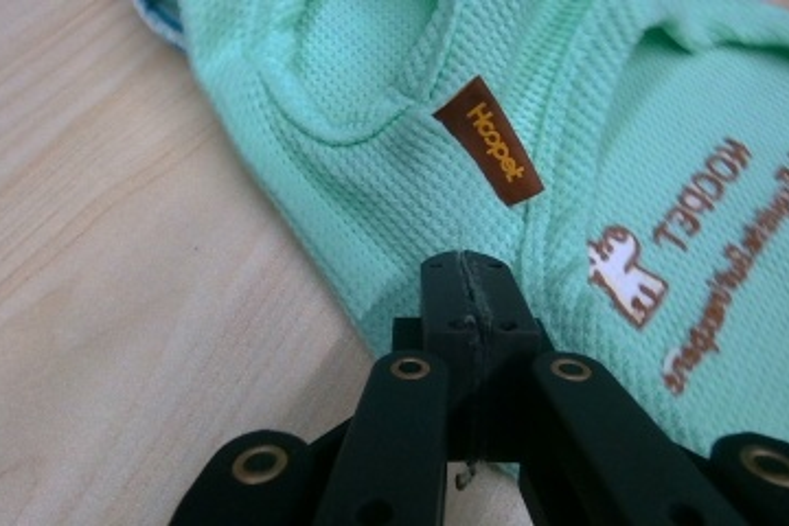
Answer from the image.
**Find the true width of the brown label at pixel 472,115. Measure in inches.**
approx. 0.4 inches

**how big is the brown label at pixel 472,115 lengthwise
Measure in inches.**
approx. 1.0 inches

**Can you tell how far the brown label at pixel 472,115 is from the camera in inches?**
approx. 4.0 inches

